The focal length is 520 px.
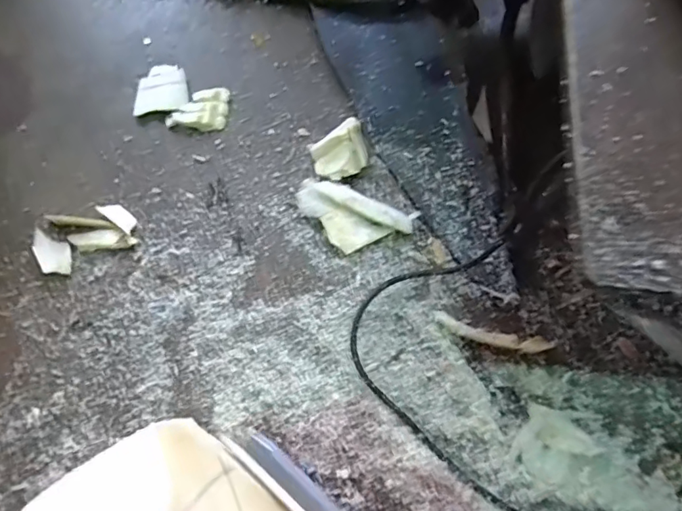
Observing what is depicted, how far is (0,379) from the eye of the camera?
1.650ft

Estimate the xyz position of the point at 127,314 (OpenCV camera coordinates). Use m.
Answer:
(-0.215, 0.060, 0.524)

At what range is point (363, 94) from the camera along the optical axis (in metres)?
0.590

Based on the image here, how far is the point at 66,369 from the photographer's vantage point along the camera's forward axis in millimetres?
506

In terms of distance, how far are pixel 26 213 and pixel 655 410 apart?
0.670 meters

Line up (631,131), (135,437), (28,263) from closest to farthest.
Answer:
(631,131) < (135,437) < (28,263)

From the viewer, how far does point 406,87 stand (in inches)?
22.71

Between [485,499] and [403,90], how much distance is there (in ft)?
1.367

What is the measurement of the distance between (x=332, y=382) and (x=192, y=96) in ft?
1.211

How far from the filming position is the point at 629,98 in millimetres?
312

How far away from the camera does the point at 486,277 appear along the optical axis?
0.524m

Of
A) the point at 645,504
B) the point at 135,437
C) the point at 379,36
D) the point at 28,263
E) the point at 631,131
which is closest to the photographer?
the point at 631,131

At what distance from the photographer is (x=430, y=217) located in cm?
55.0

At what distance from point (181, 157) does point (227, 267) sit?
0.147 m

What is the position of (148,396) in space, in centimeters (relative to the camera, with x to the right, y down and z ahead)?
(-18.3, 13.4, 49.6)

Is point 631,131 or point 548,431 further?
point 548,431

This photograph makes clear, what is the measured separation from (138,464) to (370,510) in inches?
8.05

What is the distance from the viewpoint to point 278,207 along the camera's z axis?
564 mm

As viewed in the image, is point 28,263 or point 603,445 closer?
point 603,445

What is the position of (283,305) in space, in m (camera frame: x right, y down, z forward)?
(-0.058, 0.051, 0.524)

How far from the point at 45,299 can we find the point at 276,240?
9.52 inches

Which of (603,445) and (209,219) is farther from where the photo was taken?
(209,219)

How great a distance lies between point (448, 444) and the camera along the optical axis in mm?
471
